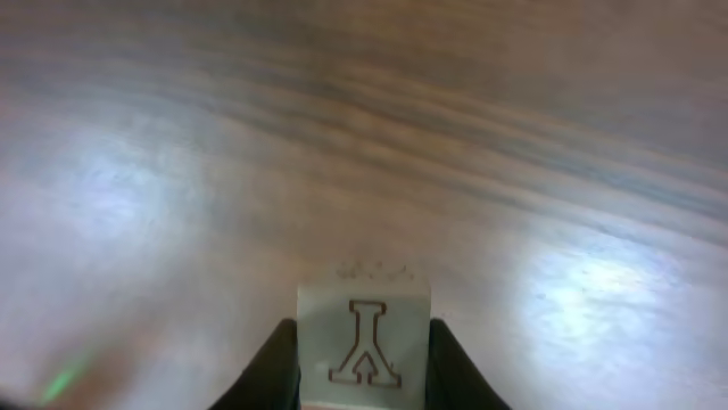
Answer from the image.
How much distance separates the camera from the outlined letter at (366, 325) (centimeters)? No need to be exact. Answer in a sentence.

The depth is 8 centimeters.

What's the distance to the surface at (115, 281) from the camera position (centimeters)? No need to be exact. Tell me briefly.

About 23 centimeters from the camera.

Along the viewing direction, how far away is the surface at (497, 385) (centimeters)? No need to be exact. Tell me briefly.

Approximately 20 centimeters.

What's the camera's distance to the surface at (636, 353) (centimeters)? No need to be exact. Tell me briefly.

18 centimeters from the camera.

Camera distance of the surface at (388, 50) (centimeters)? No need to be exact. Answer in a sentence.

It's about 14 centimeters away.

